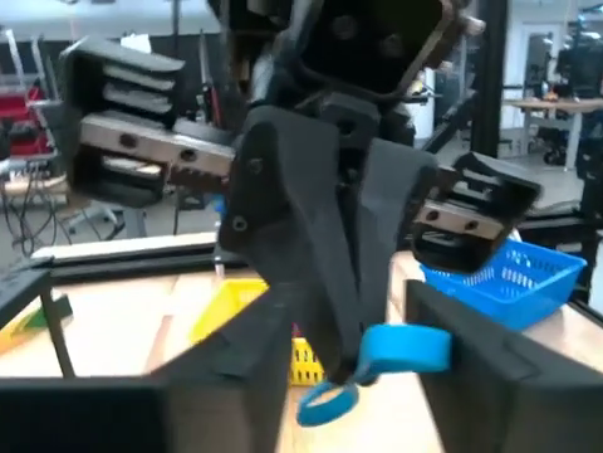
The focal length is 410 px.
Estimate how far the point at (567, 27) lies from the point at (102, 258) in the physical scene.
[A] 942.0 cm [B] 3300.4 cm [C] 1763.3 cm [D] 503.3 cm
[D]

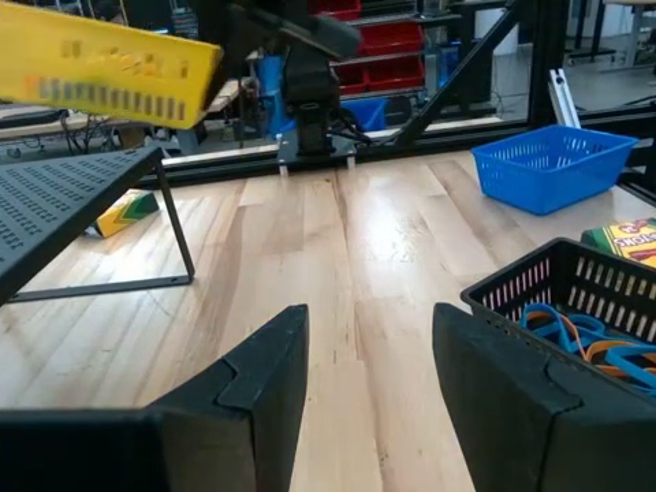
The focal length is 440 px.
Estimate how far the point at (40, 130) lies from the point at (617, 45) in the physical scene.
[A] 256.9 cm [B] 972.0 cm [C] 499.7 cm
[C]

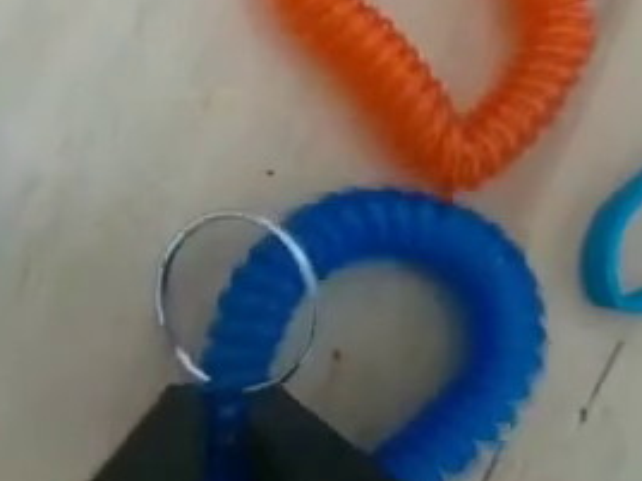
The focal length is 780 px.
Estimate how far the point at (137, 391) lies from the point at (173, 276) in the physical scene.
1.7 cm

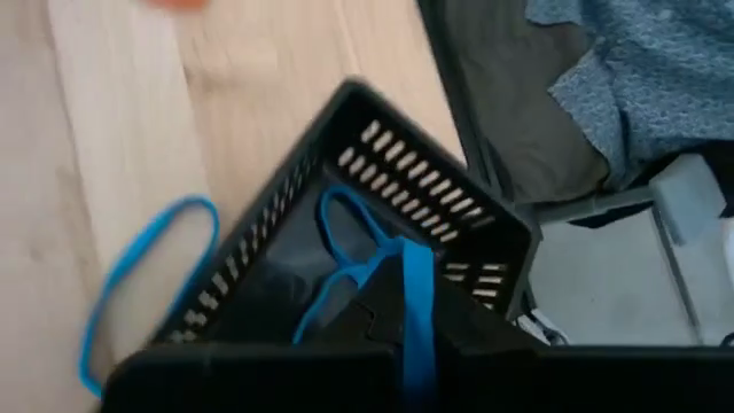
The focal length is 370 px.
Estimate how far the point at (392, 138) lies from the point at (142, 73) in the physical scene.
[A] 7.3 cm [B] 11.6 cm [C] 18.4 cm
[B]

